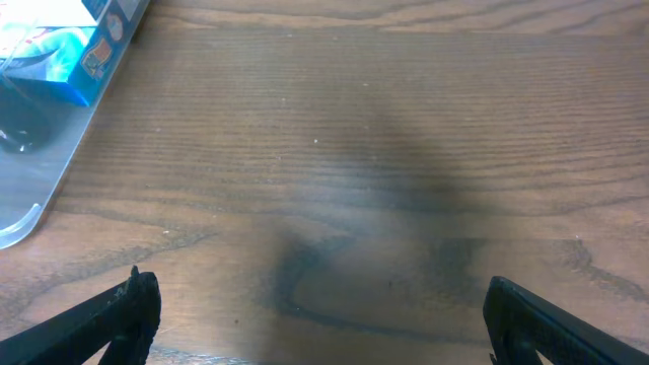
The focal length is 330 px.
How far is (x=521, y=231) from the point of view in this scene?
192 mm

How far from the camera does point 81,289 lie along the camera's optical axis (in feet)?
0.57

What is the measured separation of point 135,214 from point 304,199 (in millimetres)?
102

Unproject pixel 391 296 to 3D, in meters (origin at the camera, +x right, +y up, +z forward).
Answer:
(0.037, -0.061, 0.174)

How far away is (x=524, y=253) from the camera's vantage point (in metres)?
0.18

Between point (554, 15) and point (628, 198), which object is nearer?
point (628, 198)

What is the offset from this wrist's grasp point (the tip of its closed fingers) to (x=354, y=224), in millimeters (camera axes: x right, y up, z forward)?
(20, 9, 99)

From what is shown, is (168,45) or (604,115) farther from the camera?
(168,45)

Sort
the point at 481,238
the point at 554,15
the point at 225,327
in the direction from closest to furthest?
the point at 225,327 < the point at 481,238 < the point at 554,15

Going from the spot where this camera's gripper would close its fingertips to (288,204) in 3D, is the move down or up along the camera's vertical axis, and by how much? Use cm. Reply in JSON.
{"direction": "up", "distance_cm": 2.1}

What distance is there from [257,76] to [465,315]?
8.23 inches

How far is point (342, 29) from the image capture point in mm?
274

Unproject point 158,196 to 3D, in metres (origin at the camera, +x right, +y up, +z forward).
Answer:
(-0.100, -0.009, 0.201)

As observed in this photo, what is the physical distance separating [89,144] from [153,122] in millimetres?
43

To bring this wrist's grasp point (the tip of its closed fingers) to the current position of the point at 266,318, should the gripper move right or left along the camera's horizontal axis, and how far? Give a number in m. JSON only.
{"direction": "left", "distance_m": 0.028}

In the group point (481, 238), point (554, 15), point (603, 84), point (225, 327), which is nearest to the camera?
point (225, 327)

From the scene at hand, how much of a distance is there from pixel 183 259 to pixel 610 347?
18.0cm

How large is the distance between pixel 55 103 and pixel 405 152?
23.8 cm

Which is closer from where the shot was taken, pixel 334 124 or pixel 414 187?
pixel 414 187

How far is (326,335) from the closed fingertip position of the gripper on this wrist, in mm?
83

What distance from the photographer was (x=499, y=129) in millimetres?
227

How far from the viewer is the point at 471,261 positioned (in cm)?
18.3

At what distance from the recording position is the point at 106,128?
0.741 ft

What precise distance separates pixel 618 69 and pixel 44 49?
1.373ft

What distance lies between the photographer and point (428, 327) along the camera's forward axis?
0.549ft

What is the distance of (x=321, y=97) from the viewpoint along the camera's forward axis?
9.41 inches

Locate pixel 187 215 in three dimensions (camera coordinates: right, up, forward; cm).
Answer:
(-8.0, -2.1, 19.6)
